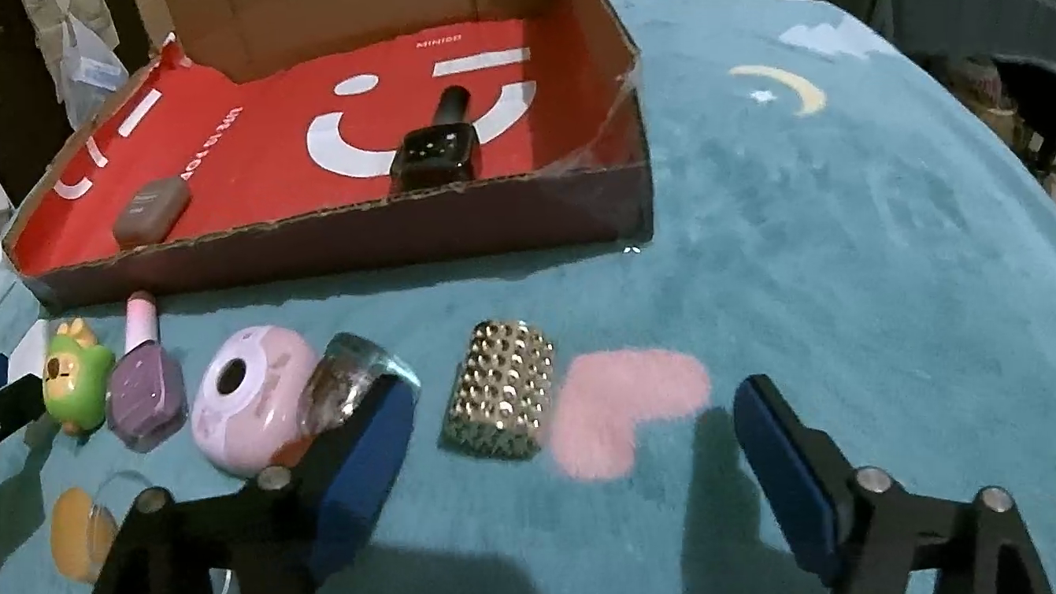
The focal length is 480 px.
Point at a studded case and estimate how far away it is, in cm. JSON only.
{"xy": [500, 389], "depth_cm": 11.2}
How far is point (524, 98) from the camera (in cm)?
24.9
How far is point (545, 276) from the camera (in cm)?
16.5
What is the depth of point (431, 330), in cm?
15.3
